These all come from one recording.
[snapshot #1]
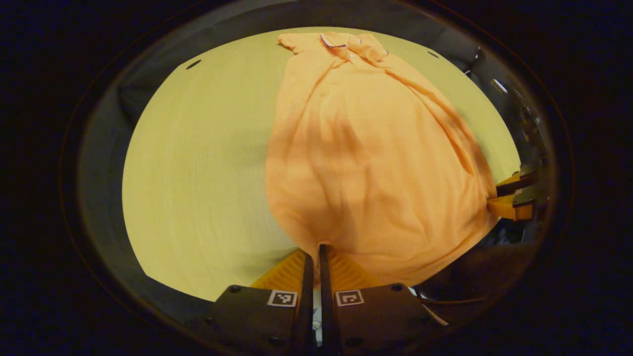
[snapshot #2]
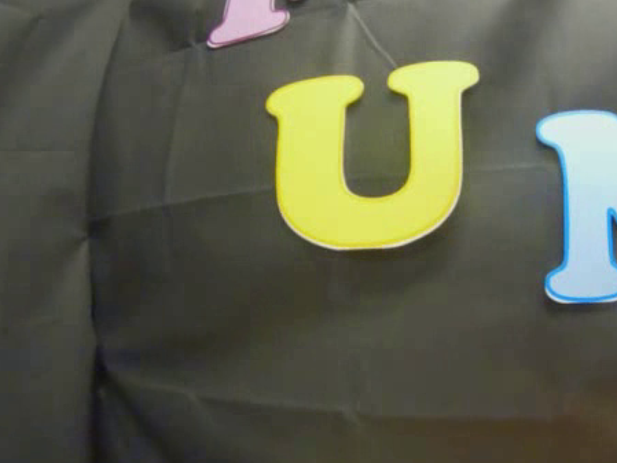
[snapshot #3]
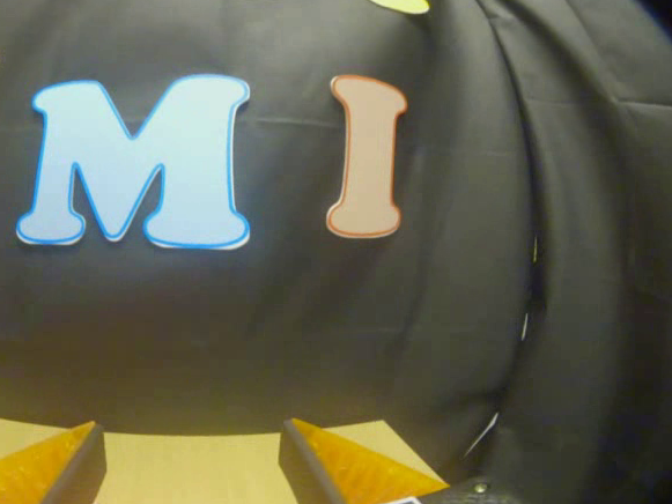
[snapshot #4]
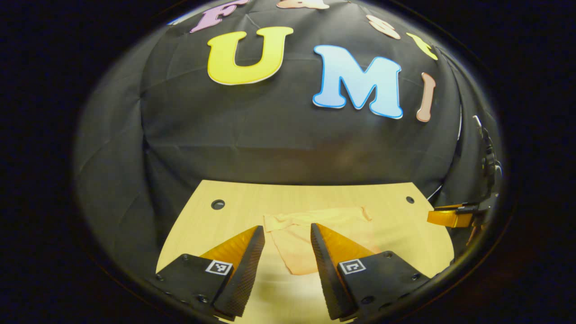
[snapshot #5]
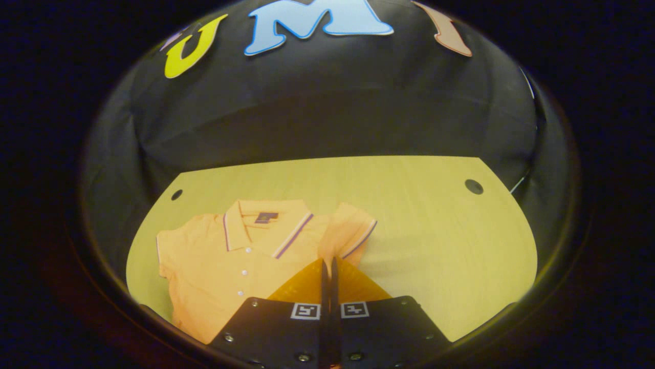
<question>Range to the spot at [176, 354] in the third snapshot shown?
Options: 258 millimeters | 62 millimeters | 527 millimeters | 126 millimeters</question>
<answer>527 millimeters</answer>
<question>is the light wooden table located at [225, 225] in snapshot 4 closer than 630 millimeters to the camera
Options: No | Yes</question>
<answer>Yes</answer>
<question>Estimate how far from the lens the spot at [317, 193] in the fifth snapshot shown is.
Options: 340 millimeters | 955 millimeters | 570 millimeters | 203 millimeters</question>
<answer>340 millimeters</answer>
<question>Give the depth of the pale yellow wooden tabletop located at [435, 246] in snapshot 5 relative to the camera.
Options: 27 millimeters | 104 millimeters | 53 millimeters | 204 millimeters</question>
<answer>204 millimeters</answer>
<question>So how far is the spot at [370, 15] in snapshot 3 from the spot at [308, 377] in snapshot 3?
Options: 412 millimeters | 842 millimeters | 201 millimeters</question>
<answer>842 millimeters</answer>
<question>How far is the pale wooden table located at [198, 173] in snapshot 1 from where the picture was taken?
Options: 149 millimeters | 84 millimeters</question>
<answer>149 millimeters</answer>
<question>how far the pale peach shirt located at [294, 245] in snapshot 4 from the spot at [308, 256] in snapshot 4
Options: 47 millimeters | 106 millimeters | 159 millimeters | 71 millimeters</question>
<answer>47 millimeters</answer>
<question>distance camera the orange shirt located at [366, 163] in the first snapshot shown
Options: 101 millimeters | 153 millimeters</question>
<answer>153 millimeters</answer>
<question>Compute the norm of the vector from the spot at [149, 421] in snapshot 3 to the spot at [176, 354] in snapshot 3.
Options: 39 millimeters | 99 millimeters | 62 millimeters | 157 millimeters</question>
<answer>157 millimeters</answer>
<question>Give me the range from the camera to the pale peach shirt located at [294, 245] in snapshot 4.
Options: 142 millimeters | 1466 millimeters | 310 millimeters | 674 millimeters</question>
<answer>310 millimeters</answer>
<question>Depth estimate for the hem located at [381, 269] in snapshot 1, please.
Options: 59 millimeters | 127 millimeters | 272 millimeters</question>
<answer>127 millimeters</answer>
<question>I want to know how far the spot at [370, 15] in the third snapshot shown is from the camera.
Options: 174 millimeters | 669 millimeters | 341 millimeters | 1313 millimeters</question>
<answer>669 millimeters</answer>
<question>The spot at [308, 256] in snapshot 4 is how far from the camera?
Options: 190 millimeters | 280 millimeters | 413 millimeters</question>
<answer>280 millimeters</answer>
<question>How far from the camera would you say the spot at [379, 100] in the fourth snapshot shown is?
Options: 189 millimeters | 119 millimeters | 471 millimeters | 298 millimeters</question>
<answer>298 millimeters</answer>
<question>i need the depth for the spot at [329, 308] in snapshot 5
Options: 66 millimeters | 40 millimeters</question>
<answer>66 millimeters</answer>
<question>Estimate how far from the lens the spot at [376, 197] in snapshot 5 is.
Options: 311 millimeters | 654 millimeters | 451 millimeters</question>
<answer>311 millimeters</answer>
